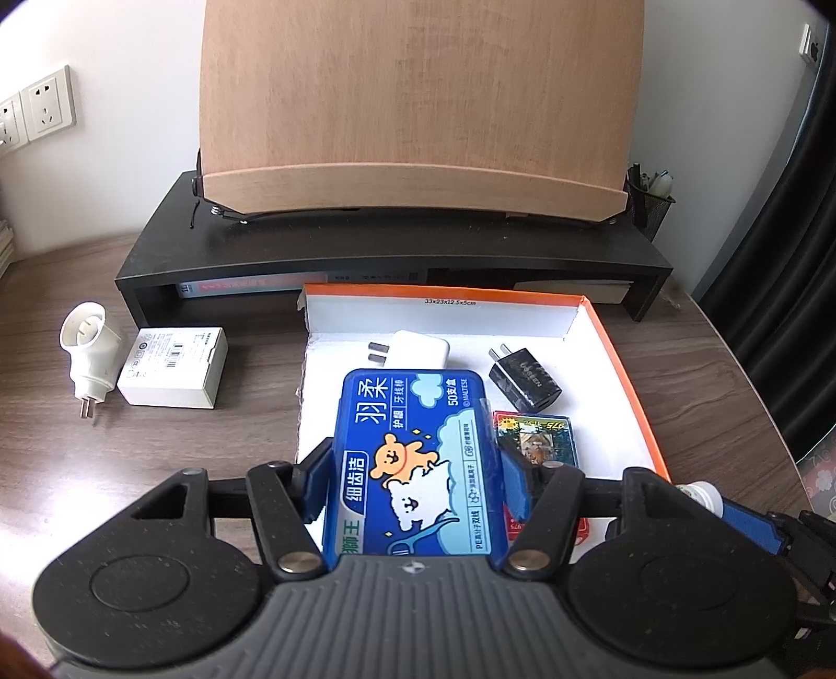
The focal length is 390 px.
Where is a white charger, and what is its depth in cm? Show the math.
Location: (418, 348)
Endpoints: (368, 348), (448, 352)
Span in the image = sqrt((448 - 368)^2 + (352 - 348)^2) = 80 px
Real span: about 5.5 cm
Distance from the camera = focal length * real span / span in the image = 390 * 5.5 / 80 = 26.8 cm
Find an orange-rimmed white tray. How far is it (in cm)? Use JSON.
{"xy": [621, 376], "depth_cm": 25.1}
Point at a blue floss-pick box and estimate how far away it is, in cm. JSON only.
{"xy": [412, 448], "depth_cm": 12.7}
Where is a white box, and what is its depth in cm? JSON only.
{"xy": [173, 374], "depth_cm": 23.1}
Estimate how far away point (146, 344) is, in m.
0.24
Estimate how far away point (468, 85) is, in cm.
25.1
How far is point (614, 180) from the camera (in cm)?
31.9
